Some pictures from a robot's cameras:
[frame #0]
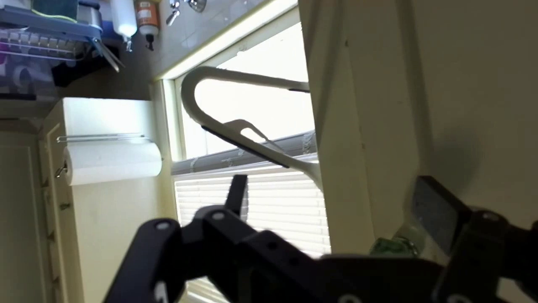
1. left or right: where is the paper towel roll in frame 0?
left
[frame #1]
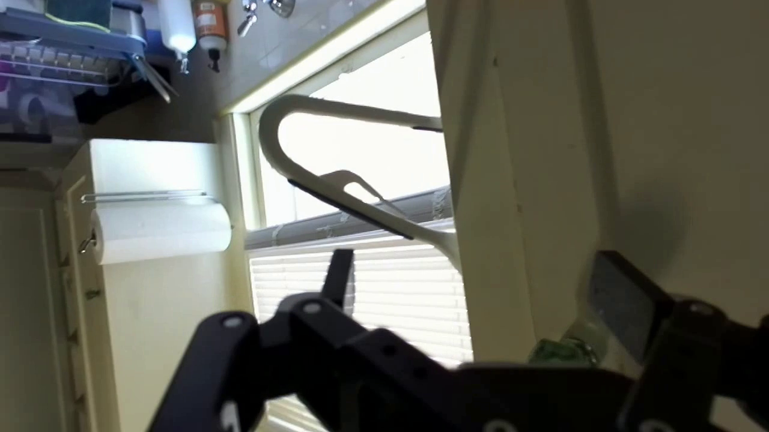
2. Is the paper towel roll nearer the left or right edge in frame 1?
left
